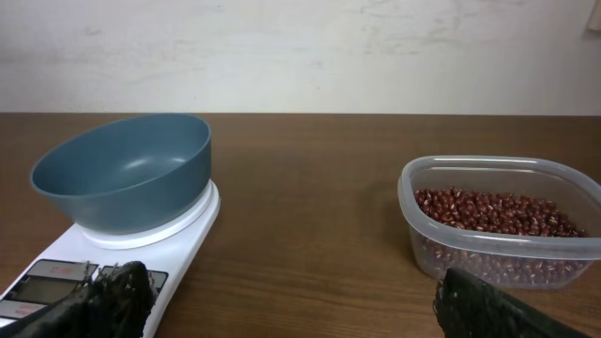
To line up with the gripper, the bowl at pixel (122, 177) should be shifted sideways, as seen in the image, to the right.
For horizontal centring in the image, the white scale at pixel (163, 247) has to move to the right.
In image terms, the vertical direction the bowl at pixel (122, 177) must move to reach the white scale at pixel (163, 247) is down.
